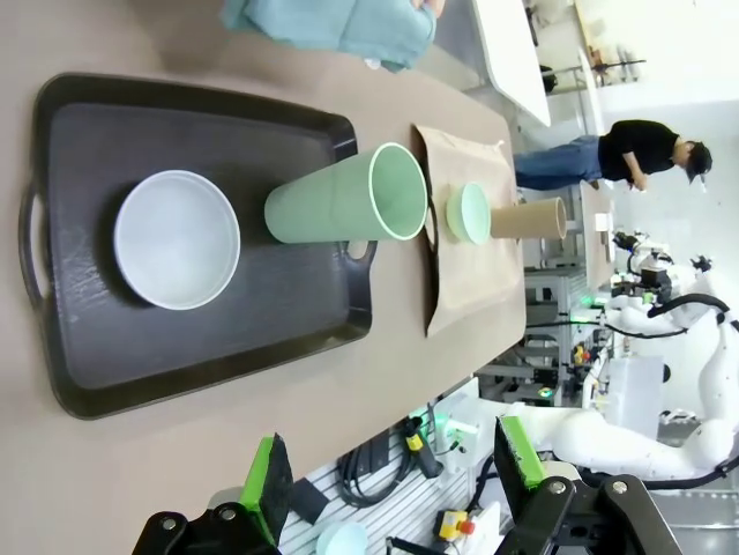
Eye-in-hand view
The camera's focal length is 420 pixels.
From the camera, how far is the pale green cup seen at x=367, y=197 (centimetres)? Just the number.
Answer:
34.0
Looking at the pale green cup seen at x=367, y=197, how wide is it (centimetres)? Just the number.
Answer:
7.5
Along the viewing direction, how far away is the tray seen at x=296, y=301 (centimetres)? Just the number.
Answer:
50.6
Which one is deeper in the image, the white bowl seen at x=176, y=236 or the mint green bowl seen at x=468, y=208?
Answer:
mint green bowl
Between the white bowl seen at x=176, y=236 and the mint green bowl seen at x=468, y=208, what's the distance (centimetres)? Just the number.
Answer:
49.9
